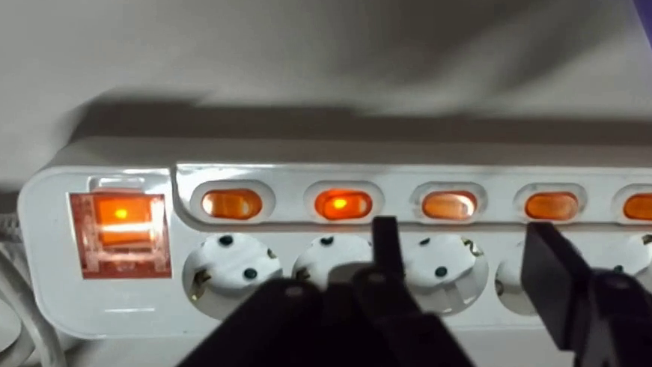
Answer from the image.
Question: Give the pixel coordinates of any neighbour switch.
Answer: (342,204)

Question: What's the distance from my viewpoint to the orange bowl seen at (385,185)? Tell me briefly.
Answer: I'd need a view that shows the orange bowl, and this one doesn't.

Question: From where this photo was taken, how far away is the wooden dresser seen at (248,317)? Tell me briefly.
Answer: This photo doesn't show any wooden dresser.

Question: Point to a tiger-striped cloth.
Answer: I can't tell, because I don't see any tiger-striped cloth.

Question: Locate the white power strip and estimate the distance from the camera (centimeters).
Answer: (116,305), 22.1 cm

